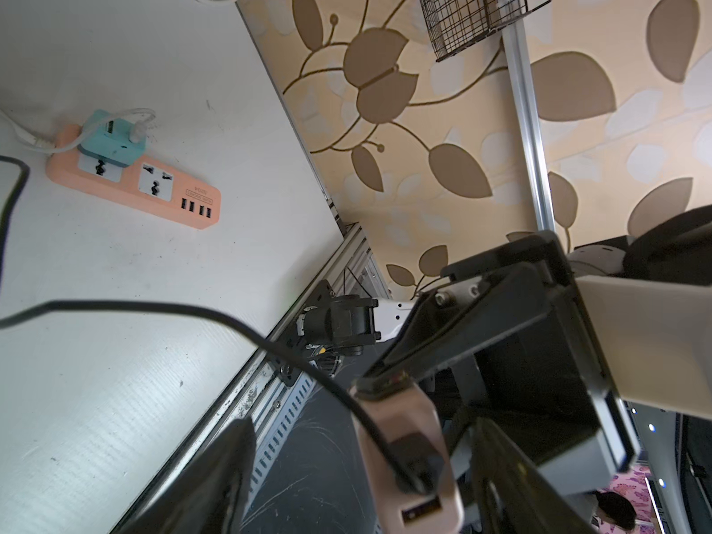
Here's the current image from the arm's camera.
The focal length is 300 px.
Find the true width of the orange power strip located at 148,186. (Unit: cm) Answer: 5.6 centimeters
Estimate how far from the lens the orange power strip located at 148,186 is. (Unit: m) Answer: 0.327 meters
